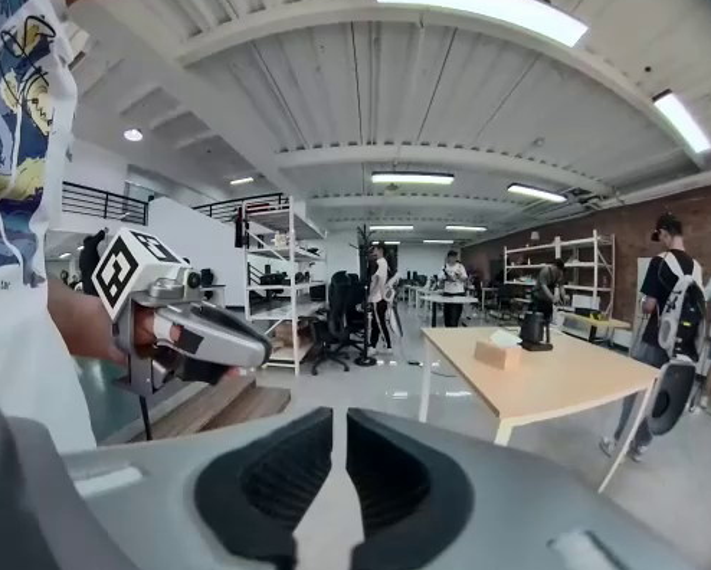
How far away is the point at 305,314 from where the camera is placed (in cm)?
260.1

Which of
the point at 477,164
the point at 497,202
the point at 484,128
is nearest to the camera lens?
the point at 484,128

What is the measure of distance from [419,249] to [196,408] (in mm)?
6227

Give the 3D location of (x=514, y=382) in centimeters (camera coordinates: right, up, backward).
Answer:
(57.1, -33.4, -63.7)

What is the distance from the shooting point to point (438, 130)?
229.7 cm

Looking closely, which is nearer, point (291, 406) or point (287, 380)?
point (291, 406)

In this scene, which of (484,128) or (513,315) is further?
(513,315)

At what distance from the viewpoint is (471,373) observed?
0.739 metres

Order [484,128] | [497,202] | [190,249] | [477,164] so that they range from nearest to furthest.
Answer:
[484,128]
[477,164]
[497,202]
[190,249]

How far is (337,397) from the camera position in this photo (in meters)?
1.860

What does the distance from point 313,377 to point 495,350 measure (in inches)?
76.37

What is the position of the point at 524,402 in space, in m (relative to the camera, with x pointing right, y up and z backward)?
(0.515, -0.341, -0.510)

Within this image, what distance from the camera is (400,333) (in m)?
2.701

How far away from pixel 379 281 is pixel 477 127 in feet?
7.376

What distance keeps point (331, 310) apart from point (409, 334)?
2.211 meters

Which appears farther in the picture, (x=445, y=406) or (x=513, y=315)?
(x=513, y=315)

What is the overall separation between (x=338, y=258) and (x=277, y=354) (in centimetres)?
374.2

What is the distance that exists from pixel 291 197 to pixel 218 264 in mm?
4398

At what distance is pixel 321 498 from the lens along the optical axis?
0.845 m

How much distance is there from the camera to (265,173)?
8.943 ft

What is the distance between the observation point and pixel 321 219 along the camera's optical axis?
5.494 m

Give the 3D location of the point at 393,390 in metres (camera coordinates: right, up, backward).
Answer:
(0.391, -1.048, -2.004)

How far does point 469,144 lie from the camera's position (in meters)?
2.516
